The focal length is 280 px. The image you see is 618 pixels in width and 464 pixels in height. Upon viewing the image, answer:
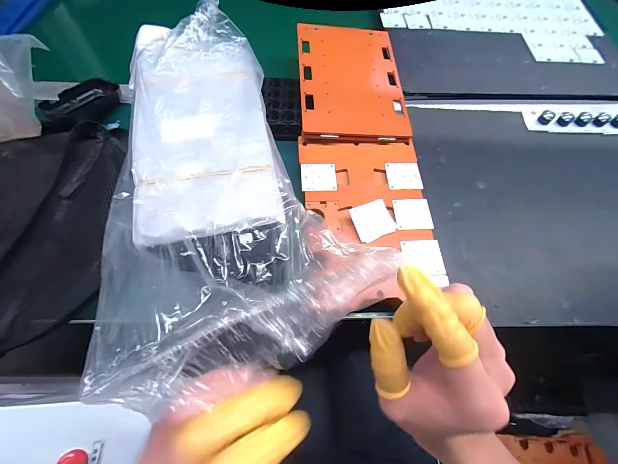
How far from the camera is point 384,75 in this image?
0.455 metres

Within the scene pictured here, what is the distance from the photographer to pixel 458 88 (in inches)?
20.06

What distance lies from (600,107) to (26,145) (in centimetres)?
87.8

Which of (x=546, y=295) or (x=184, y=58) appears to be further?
(x=546, y=295)

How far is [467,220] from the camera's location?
40.3 centimetres

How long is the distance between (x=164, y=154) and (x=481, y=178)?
433 mm

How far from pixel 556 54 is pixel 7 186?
0.920 metres

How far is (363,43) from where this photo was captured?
47.5cm

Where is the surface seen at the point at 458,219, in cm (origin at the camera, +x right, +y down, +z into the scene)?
(21.1, -1.8, 40.1)

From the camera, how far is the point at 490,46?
22.05 inches

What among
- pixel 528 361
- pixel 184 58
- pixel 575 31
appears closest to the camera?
pixel 184 58

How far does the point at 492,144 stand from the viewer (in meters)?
0.474

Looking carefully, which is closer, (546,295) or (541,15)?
(546,295)

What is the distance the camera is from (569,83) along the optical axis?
52.3 cm

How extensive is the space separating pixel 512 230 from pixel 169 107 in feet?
1.456

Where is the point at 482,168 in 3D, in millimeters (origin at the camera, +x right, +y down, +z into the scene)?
(271, -100, 444)

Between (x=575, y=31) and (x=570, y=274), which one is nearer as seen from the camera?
(x=570, y=274)

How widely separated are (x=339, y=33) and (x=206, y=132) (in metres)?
0.383

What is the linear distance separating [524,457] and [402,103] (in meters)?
0.876

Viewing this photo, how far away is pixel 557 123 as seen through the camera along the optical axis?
0.481 meters

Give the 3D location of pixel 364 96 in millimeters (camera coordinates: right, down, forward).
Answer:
(84, -205, 431)

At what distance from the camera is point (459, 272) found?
373 mm

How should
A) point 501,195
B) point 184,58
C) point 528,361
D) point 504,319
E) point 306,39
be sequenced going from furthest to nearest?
point 528,361, point 306,39, point 501,195, point 504,319, point 184,58
